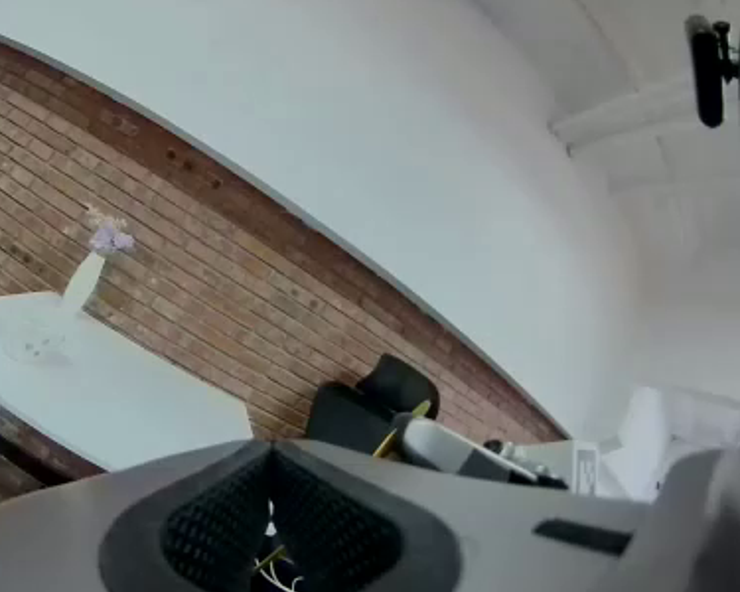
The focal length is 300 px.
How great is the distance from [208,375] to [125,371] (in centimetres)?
35.5

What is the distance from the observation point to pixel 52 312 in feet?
1.73

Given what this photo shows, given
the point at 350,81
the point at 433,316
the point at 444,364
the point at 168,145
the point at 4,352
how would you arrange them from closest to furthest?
the point at 4,352, the point at 168,145, the point at 350,81, the point at 433,316, the point at 444,364

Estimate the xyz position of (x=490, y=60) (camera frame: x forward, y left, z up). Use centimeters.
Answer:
(129.4, -66.9, 113.3)

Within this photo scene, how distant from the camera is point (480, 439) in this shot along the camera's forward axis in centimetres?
170.7

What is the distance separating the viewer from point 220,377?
958 mm

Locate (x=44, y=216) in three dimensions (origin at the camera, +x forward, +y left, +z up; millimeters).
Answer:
(595, 1066, 286)

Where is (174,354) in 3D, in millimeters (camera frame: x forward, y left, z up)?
(870, 663, -211)

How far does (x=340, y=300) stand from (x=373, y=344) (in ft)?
0.80

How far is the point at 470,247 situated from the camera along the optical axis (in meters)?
1.29

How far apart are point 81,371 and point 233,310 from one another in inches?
21.93

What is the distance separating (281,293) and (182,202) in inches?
19.12

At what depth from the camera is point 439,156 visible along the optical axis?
117.0 centimetres

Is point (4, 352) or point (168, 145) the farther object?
point (168, 145)

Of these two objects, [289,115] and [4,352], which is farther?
[289,115]

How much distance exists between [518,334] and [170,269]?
1.59m

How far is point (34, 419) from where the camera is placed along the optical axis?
253 millimetres

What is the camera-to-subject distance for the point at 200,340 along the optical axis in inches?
36.01

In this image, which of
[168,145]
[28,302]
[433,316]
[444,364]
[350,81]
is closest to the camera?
[28,302]

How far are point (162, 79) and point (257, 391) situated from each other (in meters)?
1.16

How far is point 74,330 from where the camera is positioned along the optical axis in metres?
0.56

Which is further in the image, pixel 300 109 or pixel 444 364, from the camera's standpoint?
pixel 444 364

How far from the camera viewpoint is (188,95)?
2.335ft
